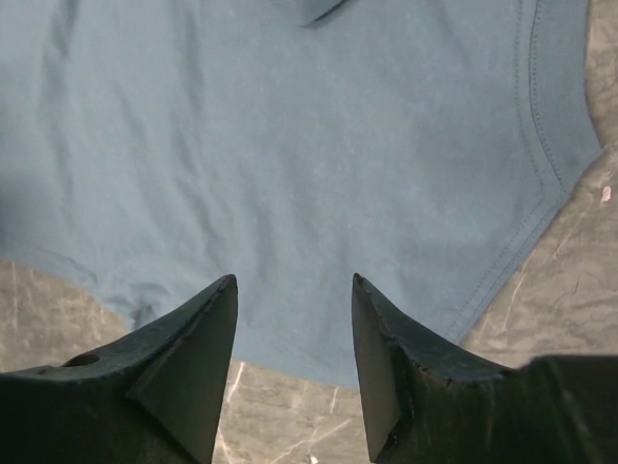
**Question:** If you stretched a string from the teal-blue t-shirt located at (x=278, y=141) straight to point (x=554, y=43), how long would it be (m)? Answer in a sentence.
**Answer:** I'd say 0.155 m.

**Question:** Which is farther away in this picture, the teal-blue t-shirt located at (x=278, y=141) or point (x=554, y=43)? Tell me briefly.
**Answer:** Looks like the teal-blue t-shirt located at (x=278, y=141).

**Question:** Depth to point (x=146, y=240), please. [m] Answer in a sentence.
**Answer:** That's 0.335 m.

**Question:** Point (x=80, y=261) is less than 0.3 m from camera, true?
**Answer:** no

